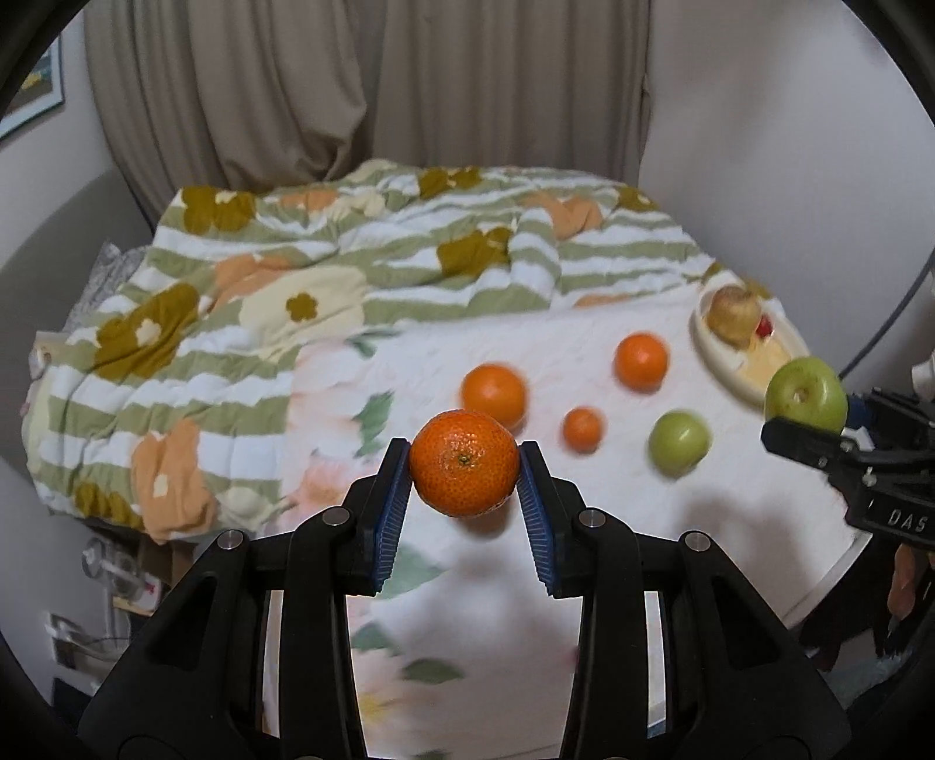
Starting at the middle of the photo, does the path to the green fruit at (679, 439) head away from or towards the right border?
[1] towards
[2] away from
1
Suppose something hits the green fruit at (679, 439) on the side next to the small orange at (462, 458). Does the green fruit at (679, 439) move left or right in the image?
[1] left
[2] right
2
In a depth map where nearer surfaces are rendered brighter, which of the green fruit at (679, 439) or the small orange at (462, 458) would appear darker?
[1] the green fruit
[2] the small orange
1
